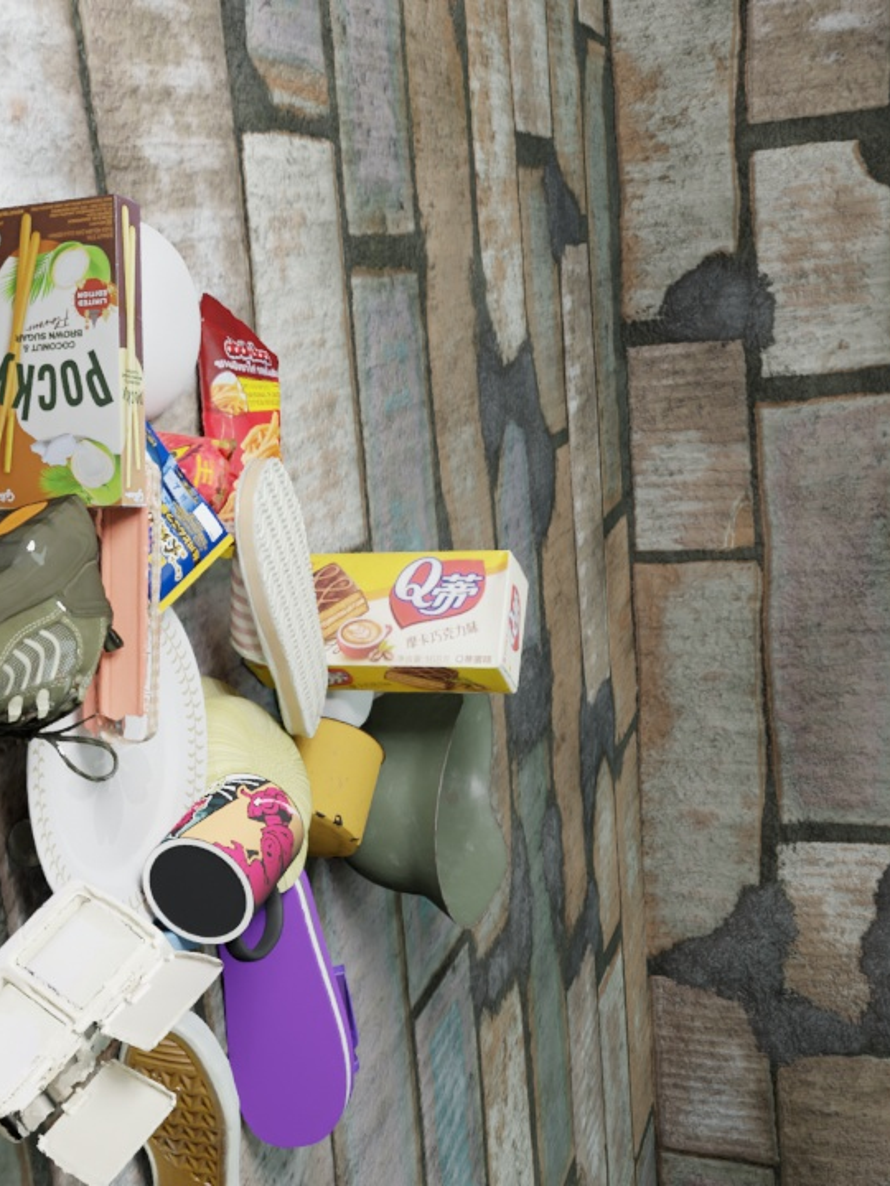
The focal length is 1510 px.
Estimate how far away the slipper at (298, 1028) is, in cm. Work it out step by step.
Opposite edges: (280, 897), (324, 1139)
Real size parallel to the image plane ≈ 20.9 cm
Apparent size = √((324 - 280)² + (1139 - 897)²) = 246 px
Depth = focal length × real size / apparent size = 1510 × 20.9 / 246 = 128.3 cm
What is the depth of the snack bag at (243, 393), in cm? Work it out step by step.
Opposite edges: (229, 311), (235, 471)
Real size parallel to the image plane ≈ 13.4 cm
Apparent size = √((235 - 229)² + (471 - 311)²) = 160 px
Depth = focal length × real size / apparent size = 1510 × 13.4 / 160 = 126.5 cm
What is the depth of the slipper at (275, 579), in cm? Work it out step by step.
Opposite edges: (250, 461), (294, 737)
Real size parallel to the image plane ≈ 21.9 cm
Apparent size = √((294 - 250)² + (737 - 461)²) = 279 px
Depth = focal length × real size / apparent size = 1510 × 21.9 / 279 = 118.5 cm
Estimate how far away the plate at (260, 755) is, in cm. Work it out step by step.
Opposite edges: (202, 677), (286, 890)
Real size parallel to the image plane ≈ 18.1 cm
Apparent size = √((286 - 202)² + (890 - 677)²) = 229 px
Depth = focal length × real size / apparent size = 1510 × 18.1 / 229 = 119.3 cm
